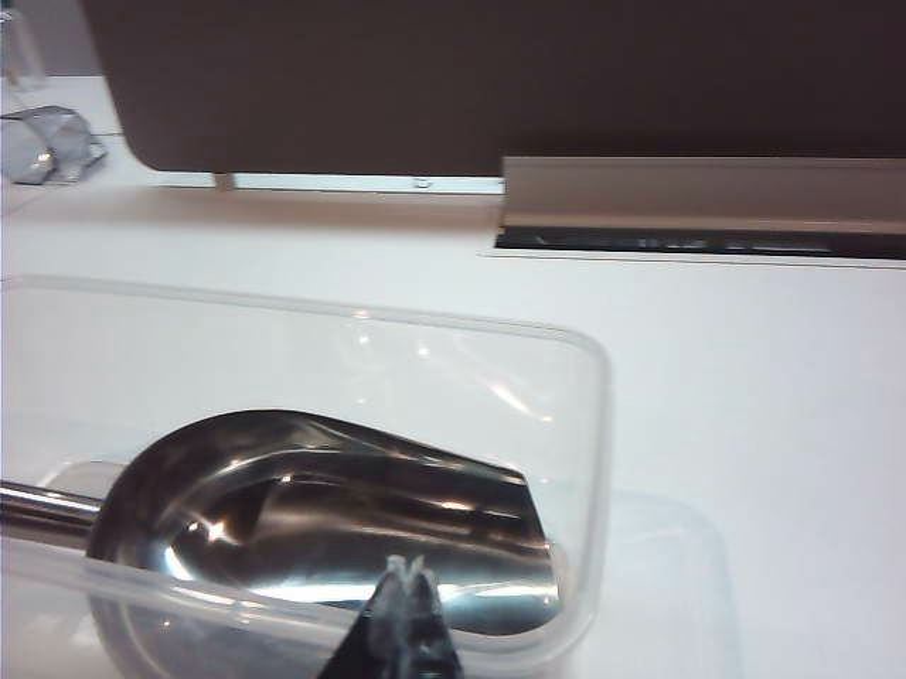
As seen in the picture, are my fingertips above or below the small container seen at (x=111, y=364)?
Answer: below
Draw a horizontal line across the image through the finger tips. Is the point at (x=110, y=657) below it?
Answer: yes
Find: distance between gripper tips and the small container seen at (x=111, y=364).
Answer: approximately 27 centimeters
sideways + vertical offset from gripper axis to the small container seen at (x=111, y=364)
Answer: left by 17 centimeters, then down by 9 centimeters
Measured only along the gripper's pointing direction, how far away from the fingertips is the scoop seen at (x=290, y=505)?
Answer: approximately 12 centimeters
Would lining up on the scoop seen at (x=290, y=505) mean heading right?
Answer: no
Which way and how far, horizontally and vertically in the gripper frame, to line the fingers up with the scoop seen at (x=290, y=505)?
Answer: left by 6 centimeters, then down by 11 centimeters
